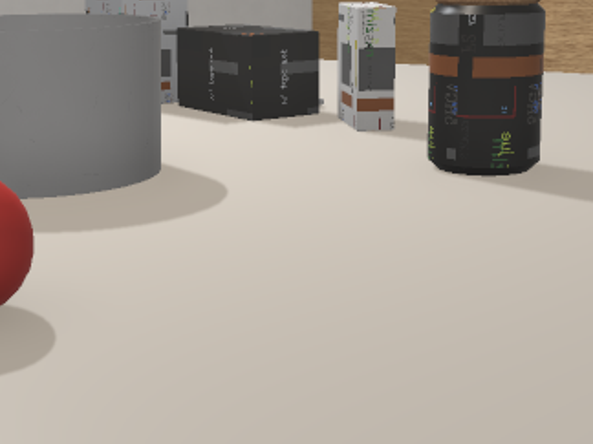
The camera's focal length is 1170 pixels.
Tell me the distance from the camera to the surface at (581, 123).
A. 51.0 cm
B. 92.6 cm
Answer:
B
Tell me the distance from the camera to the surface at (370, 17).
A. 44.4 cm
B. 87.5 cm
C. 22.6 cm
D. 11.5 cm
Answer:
B
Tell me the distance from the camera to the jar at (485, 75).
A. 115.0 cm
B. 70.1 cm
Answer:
B
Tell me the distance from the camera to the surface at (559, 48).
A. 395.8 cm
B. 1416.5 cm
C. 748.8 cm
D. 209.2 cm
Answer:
D
